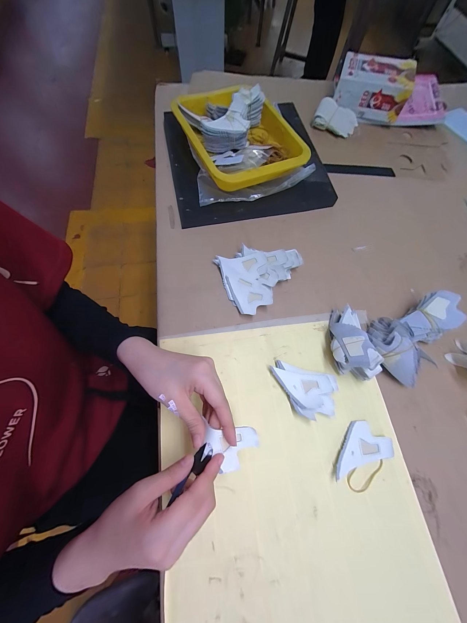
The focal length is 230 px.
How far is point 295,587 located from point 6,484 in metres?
0.332

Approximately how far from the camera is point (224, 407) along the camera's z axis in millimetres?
230

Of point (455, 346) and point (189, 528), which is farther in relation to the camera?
point (455, 346)

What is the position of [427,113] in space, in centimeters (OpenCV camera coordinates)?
(45.4, -46.5, 53.1)

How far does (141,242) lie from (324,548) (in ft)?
4.317

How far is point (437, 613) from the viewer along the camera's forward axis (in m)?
0.243

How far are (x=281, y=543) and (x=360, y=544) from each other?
0.307 feet

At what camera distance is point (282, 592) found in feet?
0.807

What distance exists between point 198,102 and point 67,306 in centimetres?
45.9

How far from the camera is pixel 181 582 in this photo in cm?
24.9

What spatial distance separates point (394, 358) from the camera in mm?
311

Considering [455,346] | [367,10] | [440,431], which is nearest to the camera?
[440,431]

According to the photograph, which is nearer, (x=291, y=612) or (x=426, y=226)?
(x=291, y=612)

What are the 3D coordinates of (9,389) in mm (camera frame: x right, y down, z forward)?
(-220, 77, 223)

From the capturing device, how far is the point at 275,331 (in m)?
0.359

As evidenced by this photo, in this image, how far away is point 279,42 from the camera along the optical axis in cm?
147.3

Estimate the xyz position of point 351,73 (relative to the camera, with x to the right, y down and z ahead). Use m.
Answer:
(0.254, -0.515, 0.488)

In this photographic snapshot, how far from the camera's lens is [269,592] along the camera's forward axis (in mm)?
246

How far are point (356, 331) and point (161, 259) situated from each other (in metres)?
0.333

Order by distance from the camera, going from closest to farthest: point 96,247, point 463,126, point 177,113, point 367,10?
point 177,113 → point 367,10 → point 463,126 → point 96,247

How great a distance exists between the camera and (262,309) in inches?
14.42

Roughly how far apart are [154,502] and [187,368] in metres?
0.128
